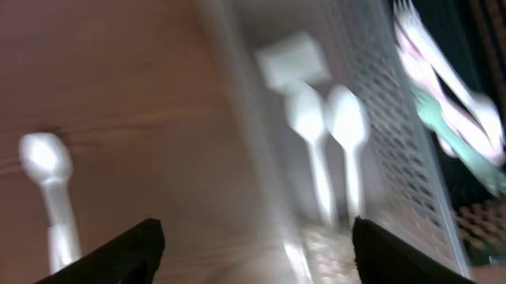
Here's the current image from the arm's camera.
Q1. Along the camera's left-right direction, which way would the white spoon at (346, 117) have to move to get farther from the white utensil at (480, 106): left or right?
A1. Left.

Q2. Is the list [the white utensil at (480, 106), the white spoon at (346, 117)] already sorted by image x from smallest to largest, with x growing rightward?
A2. No.

